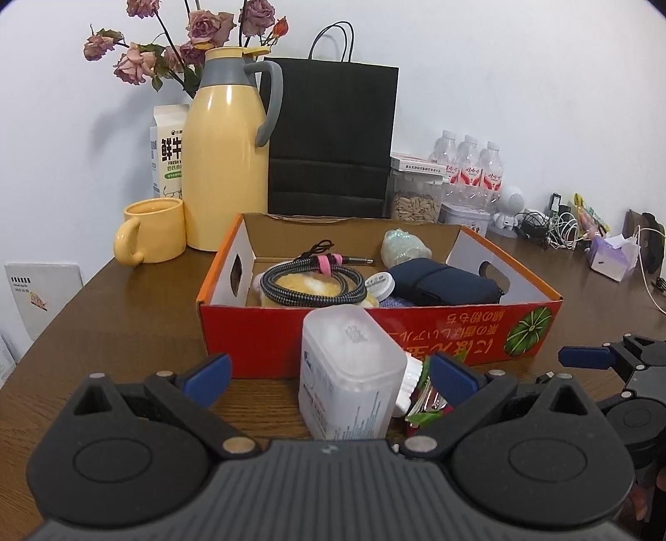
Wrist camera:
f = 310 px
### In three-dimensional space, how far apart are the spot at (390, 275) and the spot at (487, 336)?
5.2 in.

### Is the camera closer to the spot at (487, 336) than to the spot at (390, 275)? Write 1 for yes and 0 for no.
1

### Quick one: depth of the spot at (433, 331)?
9.0 in.

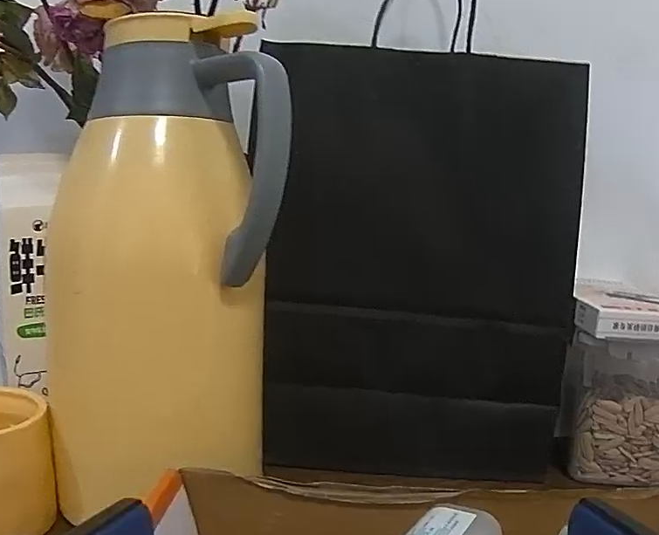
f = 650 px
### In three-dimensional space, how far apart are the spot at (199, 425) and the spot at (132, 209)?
5.0 in.

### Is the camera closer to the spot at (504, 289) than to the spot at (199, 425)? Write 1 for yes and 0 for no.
0

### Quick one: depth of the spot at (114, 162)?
13.6 in.

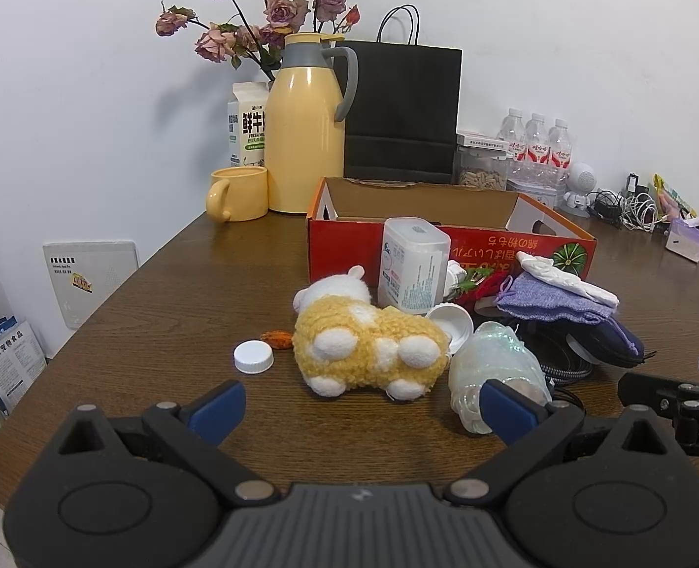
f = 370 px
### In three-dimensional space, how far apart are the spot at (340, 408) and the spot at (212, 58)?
23.8 in.

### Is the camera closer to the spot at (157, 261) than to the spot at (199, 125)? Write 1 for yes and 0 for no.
1

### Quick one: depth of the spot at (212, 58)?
20.6 in.

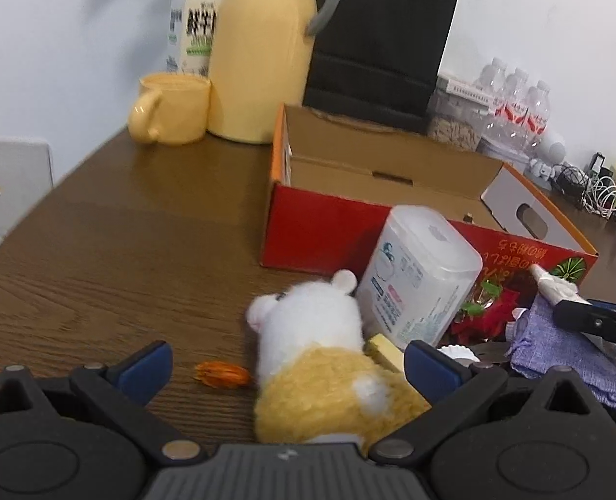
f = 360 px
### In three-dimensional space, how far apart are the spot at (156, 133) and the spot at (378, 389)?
15.9 in.

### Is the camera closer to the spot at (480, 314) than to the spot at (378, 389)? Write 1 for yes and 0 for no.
0

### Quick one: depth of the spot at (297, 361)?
5.8 in.

